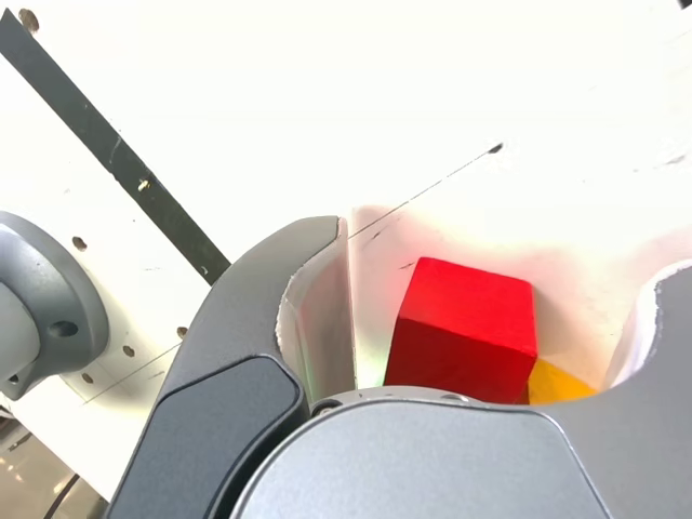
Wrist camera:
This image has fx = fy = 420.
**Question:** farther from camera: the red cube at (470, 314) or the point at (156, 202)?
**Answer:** point at (156, 202)

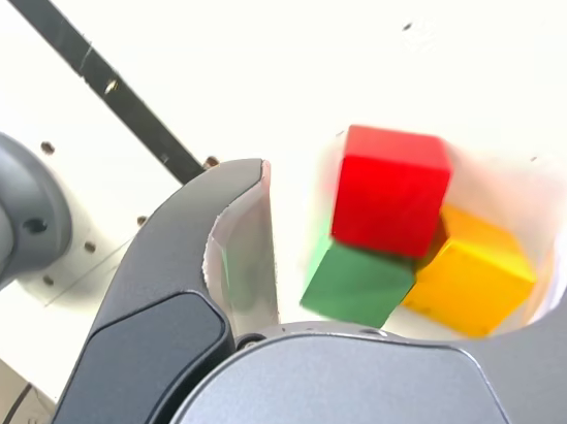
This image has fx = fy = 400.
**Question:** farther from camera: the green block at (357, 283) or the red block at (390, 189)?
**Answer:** green block

